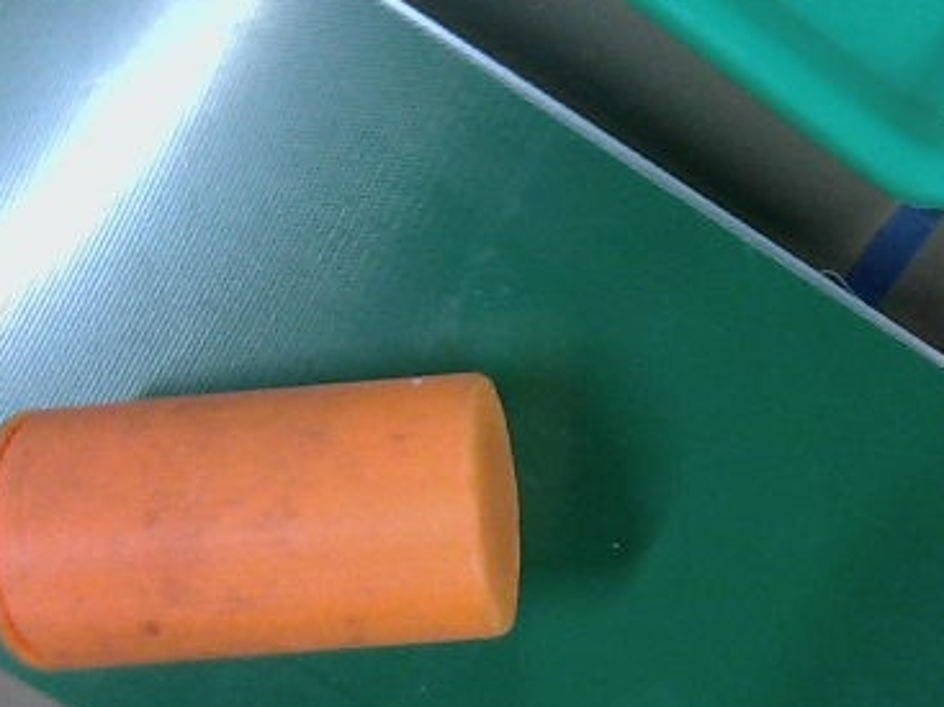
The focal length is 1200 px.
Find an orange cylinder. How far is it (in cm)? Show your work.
Location: (302, 518)
Endpoints: (234, 394), (254, 653)
Size in pixels = sqrt((254 - 234)**2 + (653 - 394)**2) = 260 px
True size ~ 4.2 cm
Distance = focal length * true size / size in pixels = 1200 * 4.2 / 260 = 19.4 cm
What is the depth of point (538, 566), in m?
0.225
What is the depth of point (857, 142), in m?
0.251
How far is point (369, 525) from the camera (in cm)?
18.1
